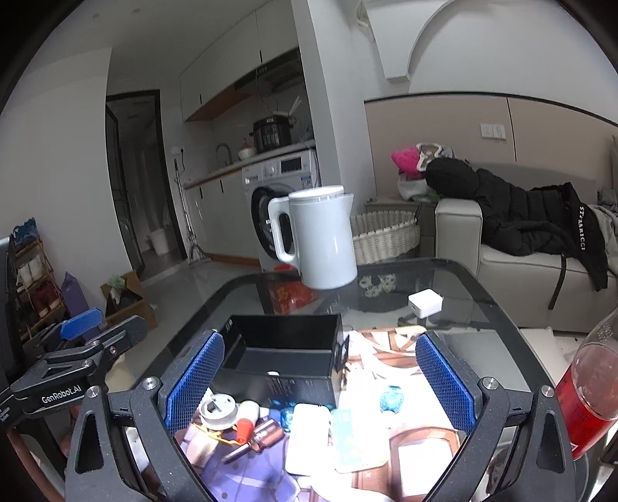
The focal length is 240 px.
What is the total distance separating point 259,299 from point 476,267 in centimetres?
77.8

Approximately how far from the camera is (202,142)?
2.247 m

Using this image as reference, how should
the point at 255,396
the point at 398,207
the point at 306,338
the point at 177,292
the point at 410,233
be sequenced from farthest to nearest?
the point at 177,292 > the point at 398,207 > the point at 410,233 > the point at 306,338 > the point at 255,396

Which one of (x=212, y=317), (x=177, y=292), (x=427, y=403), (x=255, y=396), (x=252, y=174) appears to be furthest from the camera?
(x=177, y=292)

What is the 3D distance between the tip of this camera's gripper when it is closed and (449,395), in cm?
7.6

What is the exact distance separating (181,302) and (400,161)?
176.2 centimetres

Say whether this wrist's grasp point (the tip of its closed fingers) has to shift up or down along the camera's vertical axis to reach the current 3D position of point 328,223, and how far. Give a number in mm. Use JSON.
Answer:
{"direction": "up", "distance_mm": 133}

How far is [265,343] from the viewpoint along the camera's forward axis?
357 mm

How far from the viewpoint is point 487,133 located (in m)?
1.021

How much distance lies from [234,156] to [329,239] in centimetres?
230.4

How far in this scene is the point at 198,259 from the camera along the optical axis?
2.386 m

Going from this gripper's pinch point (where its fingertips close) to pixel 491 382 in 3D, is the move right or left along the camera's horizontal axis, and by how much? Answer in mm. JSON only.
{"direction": "right", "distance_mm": 62}

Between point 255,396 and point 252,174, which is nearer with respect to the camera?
point 255,396

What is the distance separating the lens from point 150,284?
1.998 meters

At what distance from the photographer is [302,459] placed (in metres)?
0.188

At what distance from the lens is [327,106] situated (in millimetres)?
1036

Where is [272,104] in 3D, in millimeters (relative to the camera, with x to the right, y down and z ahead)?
(-438, -1509, 1774)

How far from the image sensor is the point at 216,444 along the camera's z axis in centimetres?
20.6

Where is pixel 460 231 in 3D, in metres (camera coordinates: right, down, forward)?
(0.507, -0.130, 0.745)

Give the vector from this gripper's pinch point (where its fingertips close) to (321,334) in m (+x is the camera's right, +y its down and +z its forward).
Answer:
(0.001, 0.059, 0.201)

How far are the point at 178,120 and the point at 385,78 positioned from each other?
2191 millimetres

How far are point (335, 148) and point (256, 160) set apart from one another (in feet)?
2.094

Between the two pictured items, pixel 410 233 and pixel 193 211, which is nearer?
pixel 410 233

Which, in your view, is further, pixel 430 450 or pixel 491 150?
pixel 491 150

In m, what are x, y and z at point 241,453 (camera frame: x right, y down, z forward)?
(-0.089, 0.209, 0.196)

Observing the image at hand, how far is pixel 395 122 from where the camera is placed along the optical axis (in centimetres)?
133.1

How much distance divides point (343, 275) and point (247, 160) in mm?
1391
